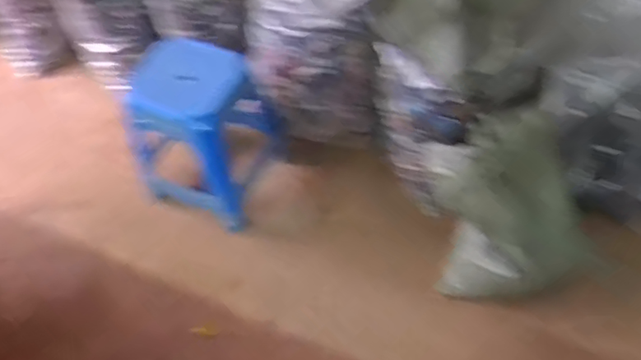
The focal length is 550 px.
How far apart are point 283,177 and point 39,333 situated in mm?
777

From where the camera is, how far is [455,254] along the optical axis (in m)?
1.475

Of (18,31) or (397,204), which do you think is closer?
(397,204)

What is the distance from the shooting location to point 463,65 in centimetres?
129.0

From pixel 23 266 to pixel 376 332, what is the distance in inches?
39.80

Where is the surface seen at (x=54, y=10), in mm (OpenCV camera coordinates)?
(-861, -551, 1797)

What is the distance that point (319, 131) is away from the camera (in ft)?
5.594

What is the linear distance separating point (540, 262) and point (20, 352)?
4.368ft

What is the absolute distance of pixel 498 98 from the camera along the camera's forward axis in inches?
60.72

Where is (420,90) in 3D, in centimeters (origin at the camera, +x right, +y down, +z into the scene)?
(27.1, -24.3, 149.7)

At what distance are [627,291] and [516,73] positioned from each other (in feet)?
2.207

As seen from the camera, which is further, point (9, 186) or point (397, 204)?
point (9, 186)

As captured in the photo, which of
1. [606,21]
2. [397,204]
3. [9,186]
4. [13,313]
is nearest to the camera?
[606,21]

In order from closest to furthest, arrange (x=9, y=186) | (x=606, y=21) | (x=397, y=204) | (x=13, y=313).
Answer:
1. (x=606, y=21)
2. (x=13, y=313)
3. (x=397, y=204)
4. (x=9, y=186)

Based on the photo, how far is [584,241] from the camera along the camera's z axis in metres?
1.476

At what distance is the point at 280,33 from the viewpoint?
157.6 cm

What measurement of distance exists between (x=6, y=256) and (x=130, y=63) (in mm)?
727

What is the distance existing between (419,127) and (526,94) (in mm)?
299

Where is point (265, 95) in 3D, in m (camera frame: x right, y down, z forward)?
(-0.161, -0.247, 1.616)

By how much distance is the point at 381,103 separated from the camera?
162.0 cm

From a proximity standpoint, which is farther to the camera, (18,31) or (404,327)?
(18,31)

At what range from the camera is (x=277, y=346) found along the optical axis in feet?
4.637

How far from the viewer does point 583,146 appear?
1510 mm
